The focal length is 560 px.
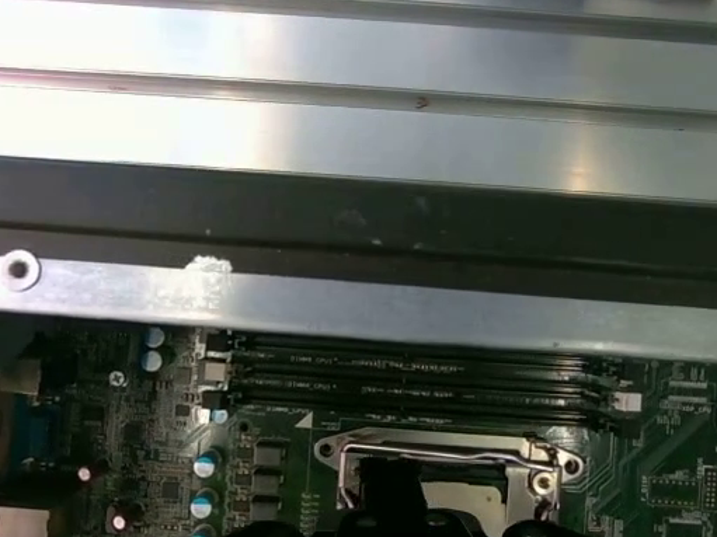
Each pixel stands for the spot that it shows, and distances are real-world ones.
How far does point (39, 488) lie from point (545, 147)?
240mm

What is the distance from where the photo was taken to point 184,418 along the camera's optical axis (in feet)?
0.69

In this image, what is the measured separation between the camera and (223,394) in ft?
0.65

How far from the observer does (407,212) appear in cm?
6.5

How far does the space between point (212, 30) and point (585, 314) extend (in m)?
0.23

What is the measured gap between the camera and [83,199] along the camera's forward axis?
0.07m

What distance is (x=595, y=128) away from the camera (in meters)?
0.24

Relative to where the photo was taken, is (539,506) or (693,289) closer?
(693,289)

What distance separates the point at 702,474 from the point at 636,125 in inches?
5.77

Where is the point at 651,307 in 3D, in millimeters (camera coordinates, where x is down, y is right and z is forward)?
(5, 35, 66)

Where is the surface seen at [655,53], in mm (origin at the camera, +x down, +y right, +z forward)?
(-95, 132, 245)

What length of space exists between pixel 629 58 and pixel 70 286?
25.5 centimetres

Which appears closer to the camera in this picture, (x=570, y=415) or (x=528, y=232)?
(x=528, y=232)

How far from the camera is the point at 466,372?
0.21m

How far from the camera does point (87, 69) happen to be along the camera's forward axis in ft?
0.79

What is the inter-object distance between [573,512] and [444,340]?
0.599 feet

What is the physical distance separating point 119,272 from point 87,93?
0.21 metres

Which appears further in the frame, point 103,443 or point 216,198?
point 103,443

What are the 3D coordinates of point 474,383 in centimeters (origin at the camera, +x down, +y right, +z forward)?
(4.4, 4.4, 21.2)

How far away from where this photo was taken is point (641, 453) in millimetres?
213

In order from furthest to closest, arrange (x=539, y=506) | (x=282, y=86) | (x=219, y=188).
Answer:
(x=282, y=86)
(x=539, y=506)
(x=219, y=188)

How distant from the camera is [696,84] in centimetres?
24.4

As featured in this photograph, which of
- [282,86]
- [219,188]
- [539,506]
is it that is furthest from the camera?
[282,86]
